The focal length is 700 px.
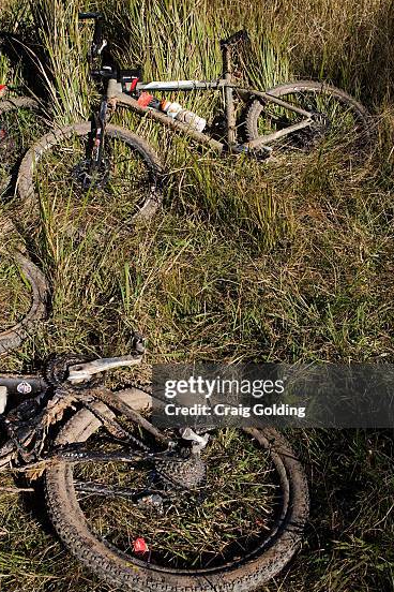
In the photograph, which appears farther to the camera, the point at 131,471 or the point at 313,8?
the point at 313,8

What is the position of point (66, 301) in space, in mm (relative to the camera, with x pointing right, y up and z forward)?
(-673, -30, 3621)

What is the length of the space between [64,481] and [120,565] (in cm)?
41

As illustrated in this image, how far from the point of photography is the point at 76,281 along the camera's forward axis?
3.66 metres

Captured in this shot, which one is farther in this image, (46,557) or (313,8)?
(313,8)

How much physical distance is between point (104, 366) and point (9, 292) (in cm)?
91

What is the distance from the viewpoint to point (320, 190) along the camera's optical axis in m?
4.19

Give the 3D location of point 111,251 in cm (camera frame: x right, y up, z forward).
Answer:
(-47, 24, 382)

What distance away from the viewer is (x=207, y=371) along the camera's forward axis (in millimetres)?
3417

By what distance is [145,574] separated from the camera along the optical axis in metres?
2.64

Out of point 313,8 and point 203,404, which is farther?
point 313,8

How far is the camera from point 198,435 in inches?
115

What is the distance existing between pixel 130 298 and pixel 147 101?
1.47 m

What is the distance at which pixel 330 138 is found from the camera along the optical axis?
14.9ft

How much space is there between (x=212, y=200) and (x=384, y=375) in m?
1.39

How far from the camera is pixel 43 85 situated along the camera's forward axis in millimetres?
4680

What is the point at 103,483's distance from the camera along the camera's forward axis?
299cm

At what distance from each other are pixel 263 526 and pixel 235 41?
328 centimetres

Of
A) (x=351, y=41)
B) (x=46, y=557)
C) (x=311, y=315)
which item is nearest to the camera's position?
(x=46, y=557)

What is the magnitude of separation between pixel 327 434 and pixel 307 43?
3131 mm

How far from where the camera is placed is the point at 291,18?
5.11m

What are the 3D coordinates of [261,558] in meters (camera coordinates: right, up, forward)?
(0.25, -1.01, 2.71)

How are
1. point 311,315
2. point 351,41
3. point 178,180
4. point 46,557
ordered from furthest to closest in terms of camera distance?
point 351,41 → point 178,180 → point 311,315 → point 46,557
